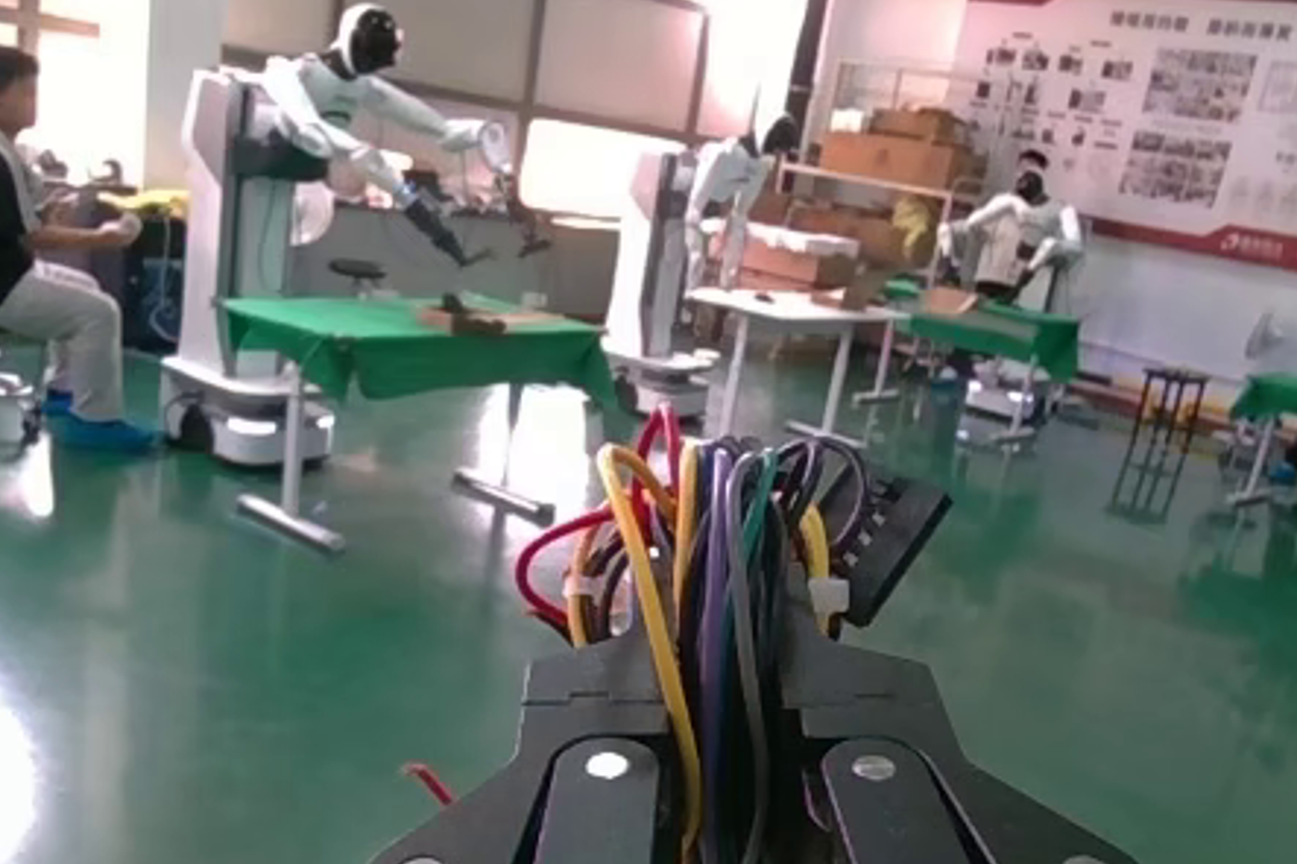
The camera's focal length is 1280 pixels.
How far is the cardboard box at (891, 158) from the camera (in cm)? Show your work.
Physical size ≈ 94.4 cm
Endpoints: (825, 147), (975, 172)
Size in the image = √((975 - 825)² + (172 - 147)²) = 152 px
Distance from the camera = focal length × physical size / size in the image = 1280 × 94.4 / 152 = 794.9 cm
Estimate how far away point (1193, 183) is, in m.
7.16
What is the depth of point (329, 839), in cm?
237.5
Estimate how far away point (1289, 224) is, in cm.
690.6
